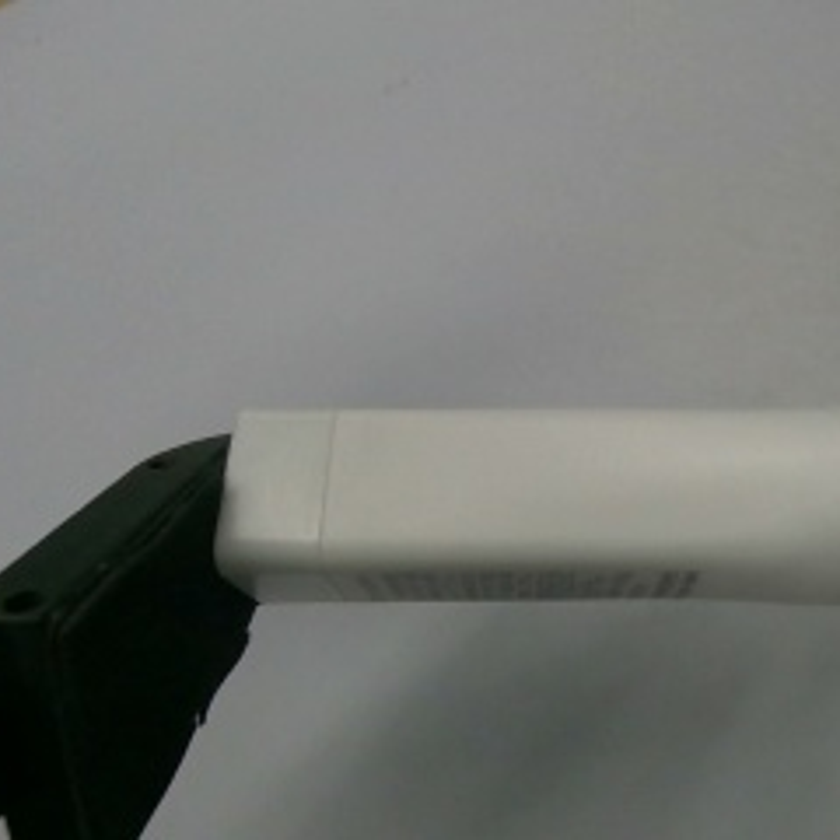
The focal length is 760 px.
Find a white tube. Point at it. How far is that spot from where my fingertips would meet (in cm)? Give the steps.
Where the fingertips would meet: pixel (590, 471), depth ≈ 11.4 cm
White tube: pixel (393, 505), depth ≈ 7.8 cm
Ahead = object depth - fingertip depth = 7.8 - 11.4 = -3.6 cm
Right of the fingertips ≈ -2.3 cm
Down from the fingertips ≈ 0.1 cm
Distance = sqrt(ahead^2 + right^2 + down^2) = sqrt((-3.6)^2 + (-2.3)^2 + 0.1^2) = 4.3 cm
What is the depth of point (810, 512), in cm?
7.7
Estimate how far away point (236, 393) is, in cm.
17.7
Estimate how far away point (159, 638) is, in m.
0.067
